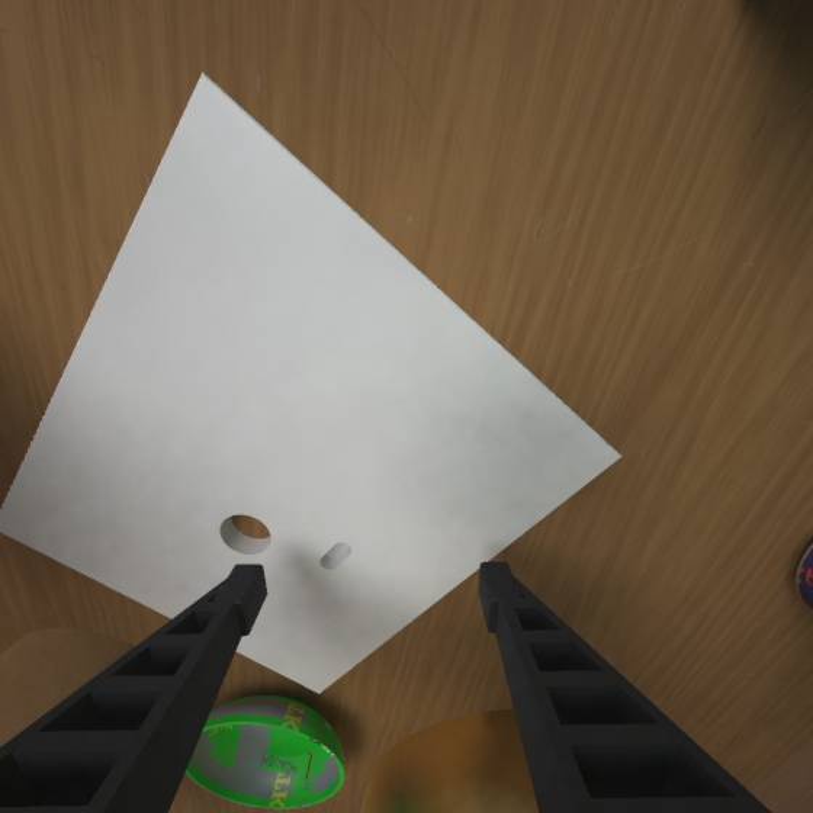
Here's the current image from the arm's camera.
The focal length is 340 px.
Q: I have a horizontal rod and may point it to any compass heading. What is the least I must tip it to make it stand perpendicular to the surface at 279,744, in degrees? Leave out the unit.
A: 90
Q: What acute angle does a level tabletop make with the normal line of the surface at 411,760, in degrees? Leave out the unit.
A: 13
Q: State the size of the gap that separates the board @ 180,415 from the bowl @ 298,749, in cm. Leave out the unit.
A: 1
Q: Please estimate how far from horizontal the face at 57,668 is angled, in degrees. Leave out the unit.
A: 88
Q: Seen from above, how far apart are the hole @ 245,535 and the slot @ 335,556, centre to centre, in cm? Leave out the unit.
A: 4
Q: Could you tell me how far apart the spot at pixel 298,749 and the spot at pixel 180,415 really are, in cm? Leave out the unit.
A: 21
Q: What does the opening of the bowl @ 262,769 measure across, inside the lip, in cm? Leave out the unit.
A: 8
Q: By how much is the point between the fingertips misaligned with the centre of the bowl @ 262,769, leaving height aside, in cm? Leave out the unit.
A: 15
